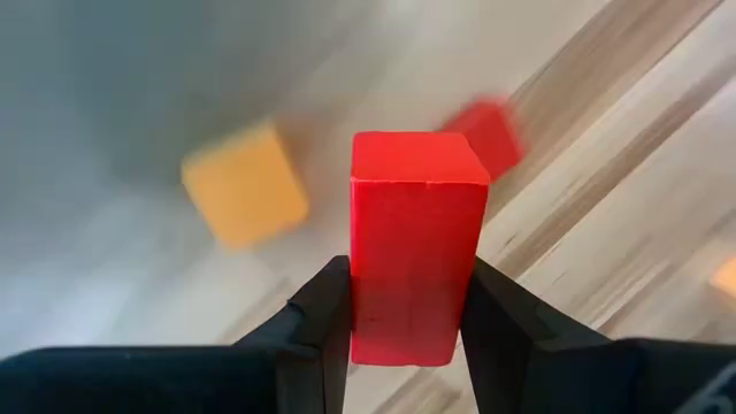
Judging by the image, which way, down or up, should the orange cube near <245, 183> go to reach the red bar block near <415, 248>?
Answer: down
If the robot picked up the orange cube near <245, 183>, would it need to carry it left or right to reach the red bar block near <415, 248>?
Answer: right
Is the red bar block near <415, 248> too wide for the robot's fingers, which open to 1 cm? Yes or no?
Answer: yes
